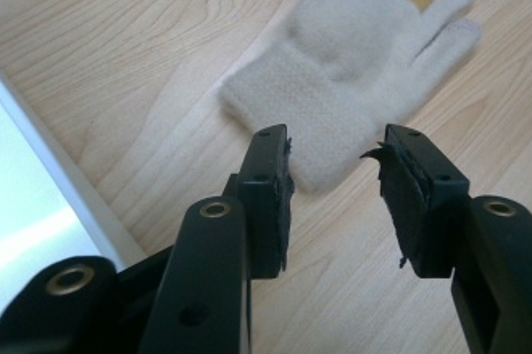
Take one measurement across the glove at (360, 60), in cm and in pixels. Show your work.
Real span ≈ 8.8 cm
Opposite edges: (302, 0), (411, 112)
Span in the image = √((411 − 302)² + (112 − 0)²) = 156 px
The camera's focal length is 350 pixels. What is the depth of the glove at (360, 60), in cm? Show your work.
Distance = focal length × real span / span in the image = 350 × 8.8 / 156 = 19.7 cm
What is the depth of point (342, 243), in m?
0.181
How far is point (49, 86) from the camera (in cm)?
18.0
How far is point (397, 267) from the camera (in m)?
0.182
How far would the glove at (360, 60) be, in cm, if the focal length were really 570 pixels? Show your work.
Distance = focal length × real span / span in the image = 570 × 8.8 / 156 = 32.2 cm
